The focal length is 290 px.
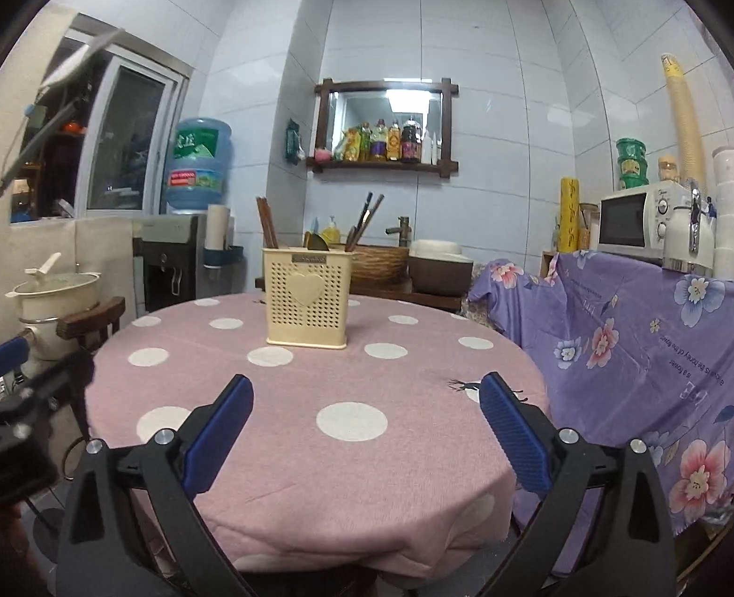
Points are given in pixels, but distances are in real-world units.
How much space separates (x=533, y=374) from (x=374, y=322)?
35.0cm

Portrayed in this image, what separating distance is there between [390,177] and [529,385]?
4.150 ft

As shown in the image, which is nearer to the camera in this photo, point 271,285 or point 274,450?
point 274,450

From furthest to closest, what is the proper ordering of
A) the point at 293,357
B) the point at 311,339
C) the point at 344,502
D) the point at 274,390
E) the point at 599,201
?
1. the point at 599,201
2. the point at 311,339
3. the point at 293,357
4. the point at 274,390
5. the point at 344,502

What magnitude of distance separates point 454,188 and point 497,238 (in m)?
0.33

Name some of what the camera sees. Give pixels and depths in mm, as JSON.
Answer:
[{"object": "woven basin", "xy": [382, 264], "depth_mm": 1065}]

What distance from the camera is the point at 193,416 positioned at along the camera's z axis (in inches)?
2.88

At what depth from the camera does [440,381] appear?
368 mm

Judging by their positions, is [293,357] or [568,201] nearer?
[293,357]

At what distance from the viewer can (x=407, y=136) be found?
1218 millimetres

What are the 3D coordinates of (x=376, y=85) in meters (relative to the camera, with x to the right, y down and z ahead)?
(0.051, -1.134, 1.233)

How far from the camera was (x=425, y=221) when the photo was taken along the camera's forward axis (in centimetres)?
138.8

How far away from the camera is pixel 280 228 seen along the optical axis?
125.9 centimetres

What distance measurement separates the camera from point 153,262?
0.94 meters

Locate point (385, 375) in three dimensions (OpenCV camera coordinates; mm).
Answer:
(25, 104, 380)

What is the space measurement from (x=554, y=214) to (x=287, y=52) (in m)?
1.56

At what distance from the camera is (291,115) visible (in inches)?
44.99

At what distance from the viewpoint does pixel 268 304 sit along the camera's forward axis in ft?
1.45
